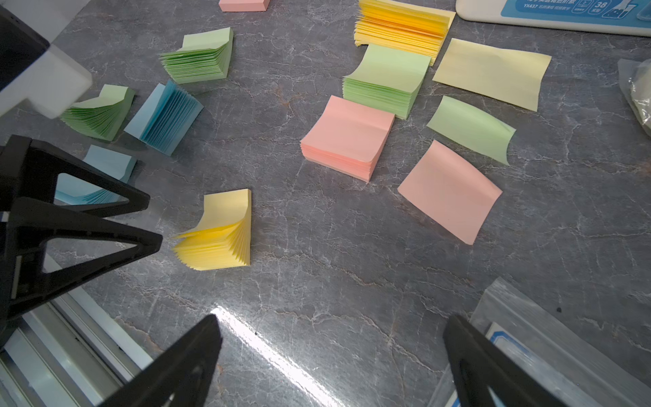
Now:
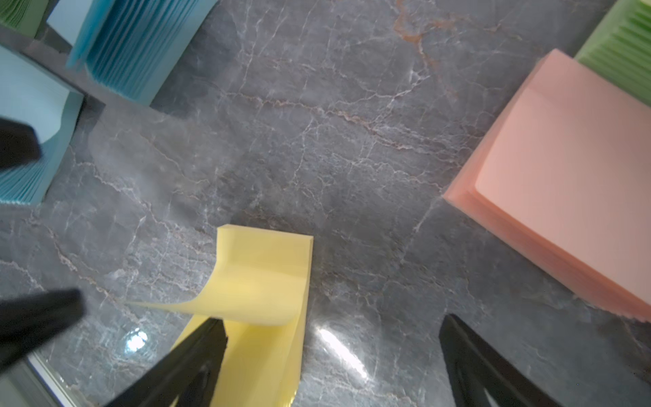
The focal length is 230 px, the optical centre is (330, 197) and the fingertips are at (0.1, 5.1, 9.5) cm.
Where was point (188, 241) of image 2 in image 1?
[189, 212]
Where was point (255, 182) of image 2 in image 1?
[222, 175]
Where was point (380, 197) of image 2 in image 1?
[280, 166]
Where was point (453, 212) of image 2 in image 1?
[311, 163]
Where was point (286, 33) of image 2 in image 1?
[234, 113]
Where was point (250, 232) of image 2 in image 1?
[219, 194]
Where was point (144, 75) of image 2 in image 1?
[169, 141]
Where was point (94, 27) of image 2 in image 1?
[151, 124]
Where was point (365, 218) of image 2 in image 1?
[274, 177]
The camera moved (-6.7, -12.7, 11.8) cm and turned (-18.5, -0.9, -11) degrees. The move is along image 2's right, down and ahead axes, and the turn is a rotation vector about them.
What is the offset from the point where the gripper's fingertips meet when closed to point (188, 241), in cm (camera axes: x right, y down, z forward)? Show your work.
Same point in image 1: (189, 212)
Lens distortion: small
Corrected for the turn = (189, 212) rotated by (18.5, 0.9, 11) degrees = (194, 108)
Parallax in y = 108 - 241 = -133 px
Pixels from centre = 108 - 197 = -89 px
Depth = (focal length × move down - pixels from centre × move ahead) / parallax = (230 × (-12.7) - (-89) × 11.8) / (-133) = (-2921 - (-1050.2)) / (-133) = -1870.8 / (-133) = 14.1 cm
Right of the camera ≈ -8.8 cm
Down from the camera ≈ 2.5 cm
From the fingertips = (right, down, depth) - fingertips = (-8.8, 2.5, 14.1) - (0.1, 5.1, 9.5) = (-8.9, -2.6, 4.6) cm
Between the fingers? no
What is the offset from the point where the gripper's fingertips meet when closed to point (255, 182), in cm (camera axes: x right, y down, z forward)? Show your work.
Same point in image 1: (222, 175)
Lens distortion: small
Corrected for the turn = (222, 175) rotated by (18.5, 0.9, 11) degrees = (230, 73)
Parallax in y = 73 - 182 = -109 px
Pixels from centre = 73 - 197 = -124 px
Depth = (focal length × move down - pixels from centre × move ahead) / parallax = (230 × (-12.7) - (-124) × 11.8) / (-109) = (-2921 - (-1463.2)) / (-109) = -1457.8 / (-109) = 13.4 cm
Right of the camera = (x - centre x) × depth / focal length = (255 - 330) × 13.4 / 230 = -4.4 cm
Down from the camera = (y - centre y) × depth / focal length = (182 - 197) × 13.4 / 230 = -0.9 cm
From the fingertips = (right, down, depth) - fingertips = (-4.4, -0.9, 13.4) - (0.1, 5.1, 9.5) = (-4.5, -6.0, 3.9) cm
Between the fingers? no
